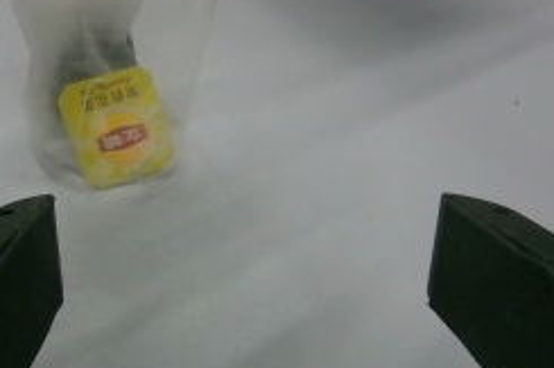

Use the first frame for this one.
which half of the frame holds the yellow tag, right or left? left
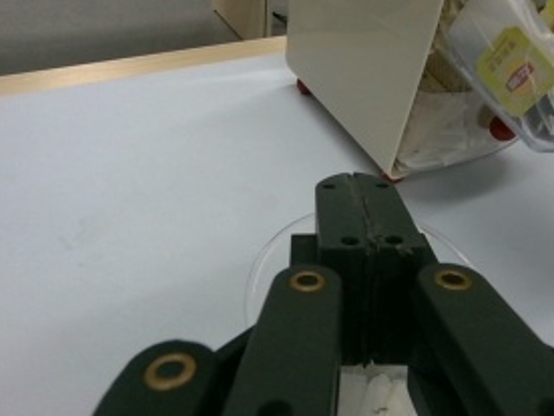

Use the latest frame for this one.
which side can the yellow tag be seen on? right
